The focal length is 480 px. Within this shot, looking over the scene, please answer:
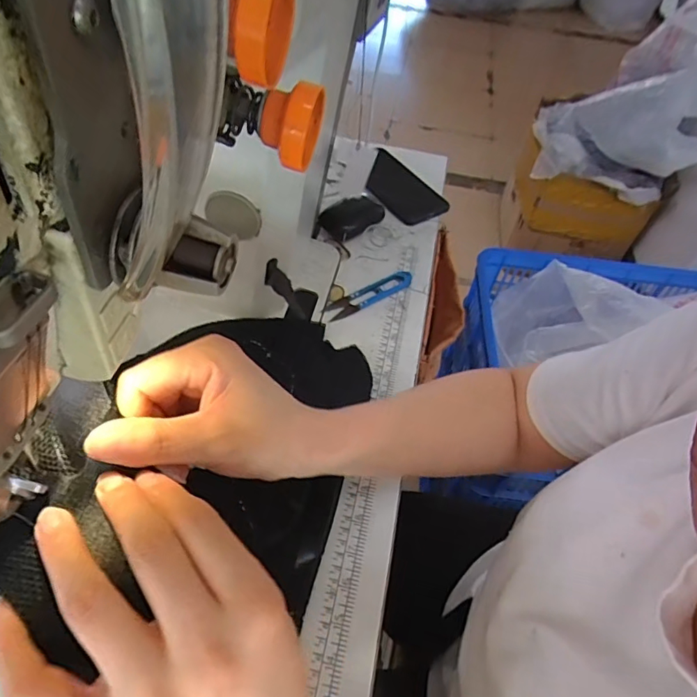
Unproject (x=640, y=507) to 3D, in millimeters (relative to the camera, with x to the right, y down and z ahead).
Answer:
(161, 87, 267)

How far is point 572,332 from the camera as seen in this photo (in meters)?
0.83

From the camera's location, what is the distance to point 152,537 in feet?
0.60

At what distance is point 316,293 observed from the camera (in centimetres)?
57.2

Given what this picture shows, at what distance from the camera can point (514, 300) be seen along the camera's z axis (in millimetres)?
984

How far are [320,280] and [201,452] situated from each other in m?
0.38

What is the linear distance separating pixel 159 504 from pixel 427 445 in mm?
202

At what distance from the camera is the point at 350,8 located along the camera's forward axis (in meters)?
0.37

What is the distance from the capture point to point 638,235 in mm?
1883

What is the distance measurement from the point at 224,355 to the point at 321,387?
0.23 metres

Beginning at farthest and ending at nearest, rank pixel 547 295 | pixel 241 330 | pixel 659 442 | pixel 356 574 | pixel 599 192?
pixel 599 192
pixel 547 295
pixel 241 330
pixel 356 574
pixel 659 442

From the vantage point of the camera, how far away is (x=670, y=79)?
1.57m

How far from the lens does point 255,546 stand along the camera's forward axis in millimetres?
368

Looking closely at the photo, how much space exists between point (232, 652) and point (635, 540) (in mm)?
219

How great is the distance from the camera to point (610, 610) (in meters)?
0.26

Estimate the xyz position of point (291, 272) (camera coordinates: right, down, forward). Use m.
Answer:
(-0.067, -0.090, 0.568)

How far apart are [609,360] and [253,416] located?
0.793 feet

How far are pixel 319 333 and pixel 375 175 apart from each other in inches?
12.27

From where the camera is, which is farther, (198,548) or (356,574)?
(356,574)

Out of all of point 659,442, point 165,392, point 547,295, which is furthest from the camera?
point 547,295

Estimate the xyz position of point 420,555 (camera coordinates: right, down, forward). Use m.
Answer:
(0.094, 0.271, 0.633)

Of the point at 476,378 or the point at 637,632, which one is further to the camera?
the point at 476,378

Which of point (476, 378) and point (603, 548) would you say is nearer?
point (603, 548)
